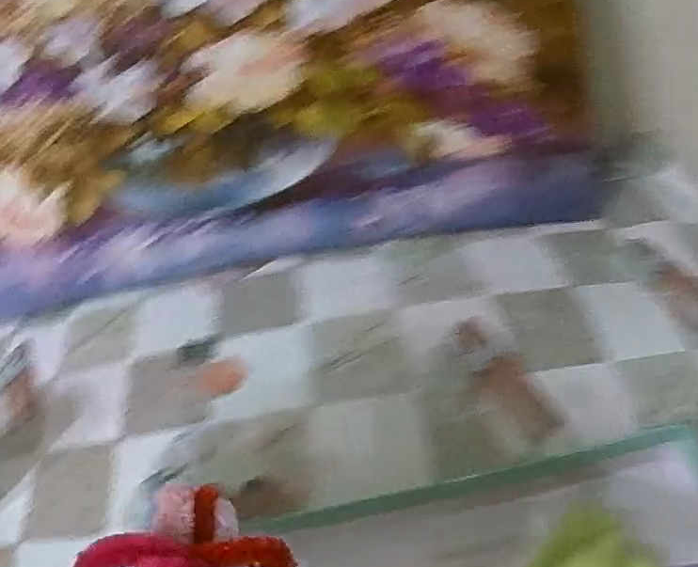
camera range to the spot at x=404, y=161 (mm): 418
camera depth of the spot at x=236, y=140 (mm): 402
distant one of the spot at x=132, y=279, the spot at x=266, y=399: spot at x=132, y=279
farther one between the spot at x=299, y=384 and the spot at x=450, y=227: spot at x=450, y=227
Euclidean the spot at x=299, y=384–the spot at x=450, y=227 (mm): 180
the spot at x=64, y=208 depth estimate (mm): 407
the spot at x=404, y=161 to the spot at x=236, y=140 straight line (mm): 119
